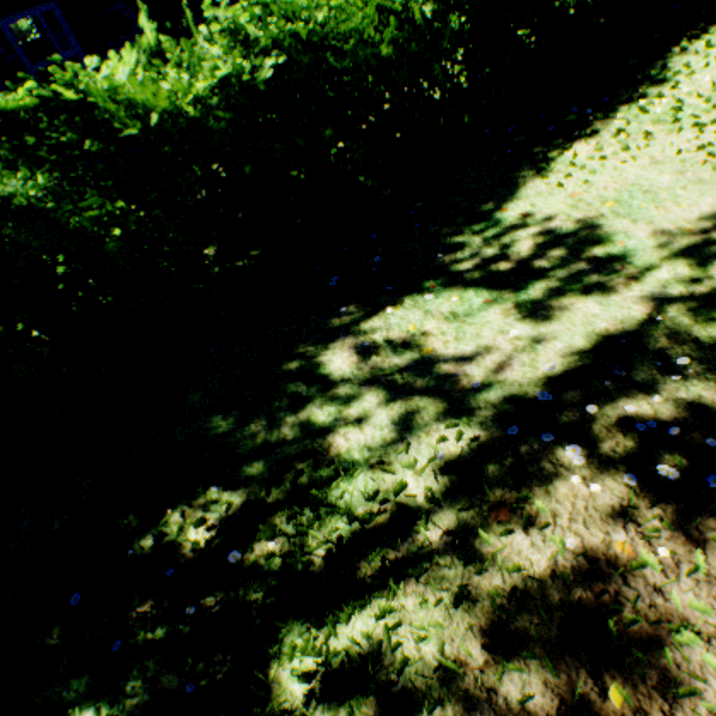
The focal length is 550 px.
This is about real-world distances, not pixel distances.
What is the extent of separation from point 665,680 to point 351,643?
1546 mm

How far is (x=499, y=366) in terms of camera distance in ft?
13.6

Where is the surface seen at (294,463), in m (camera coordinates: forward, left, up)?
(4.03, 0.44, -0.77)

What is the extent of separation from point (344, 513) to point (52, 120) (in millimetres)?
4686

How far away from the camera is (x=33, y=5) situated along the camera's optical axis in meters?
9.82

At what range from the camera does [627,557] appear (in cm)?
285

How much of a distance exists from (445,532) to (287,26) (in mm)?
5253

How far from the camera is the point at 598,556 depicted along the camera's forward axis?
9.51 ft

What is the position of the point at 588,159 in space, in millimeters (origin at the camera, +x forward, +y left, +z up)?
(6068, -2645, 2254)

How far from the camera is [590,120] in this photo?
267 inches

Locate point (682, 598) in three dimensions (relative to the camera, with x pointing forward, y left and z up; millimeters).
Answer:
(2634, -1632, -1206)

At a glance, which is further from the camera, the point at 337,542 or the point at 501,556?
the point at 337,542

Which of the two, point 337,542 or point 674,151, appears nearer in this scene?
point 337,542

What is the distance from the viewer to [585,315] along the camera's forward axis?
4.28 m

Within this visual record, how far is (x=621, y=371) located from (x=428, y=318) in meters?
1.69

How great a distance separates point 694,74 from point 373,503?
23.7 feet

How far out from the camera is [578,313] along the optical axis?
432cm

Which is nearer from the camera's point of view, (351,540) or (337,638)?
(337,638)

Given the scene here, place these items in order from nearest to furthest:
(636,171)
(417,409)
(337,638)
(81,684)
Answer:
(337,638) < (81,684) < (417,409) < (636,171)

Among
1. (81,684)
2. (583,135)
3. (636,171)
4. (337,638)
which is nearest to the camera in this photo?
(337,638)

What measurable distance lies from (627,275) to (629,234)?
2.07ft

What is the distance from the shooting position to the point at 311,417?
4.33 meters

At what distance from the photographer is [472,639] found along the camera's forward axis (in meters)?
2.79
